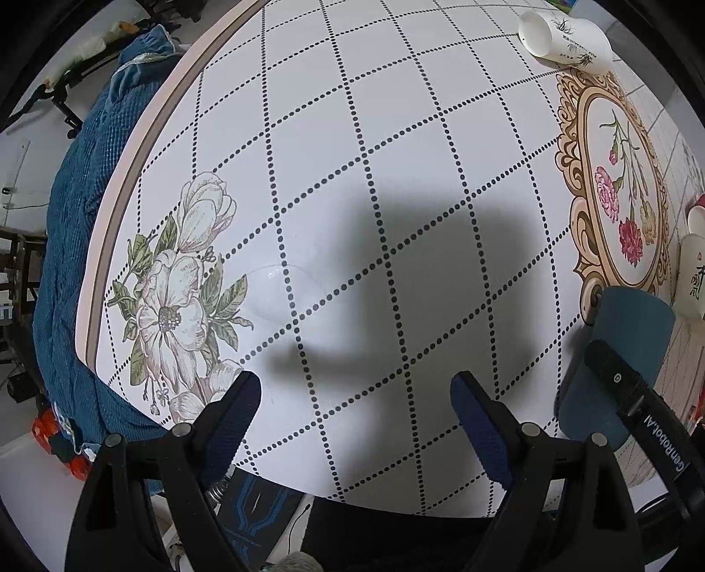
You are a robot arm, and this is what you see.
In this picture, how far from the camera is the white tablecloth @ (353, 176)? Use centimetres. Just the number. 17.1
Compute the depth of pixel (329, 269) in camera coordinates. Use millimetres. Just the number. 175
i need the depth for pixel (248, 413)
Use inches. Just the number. 3.8
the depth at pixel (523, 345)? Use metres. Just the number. 0.176
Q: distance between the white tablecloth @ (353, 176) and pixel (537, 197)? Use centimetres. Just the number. 14.7
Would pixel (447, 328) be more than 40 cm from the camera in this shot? no
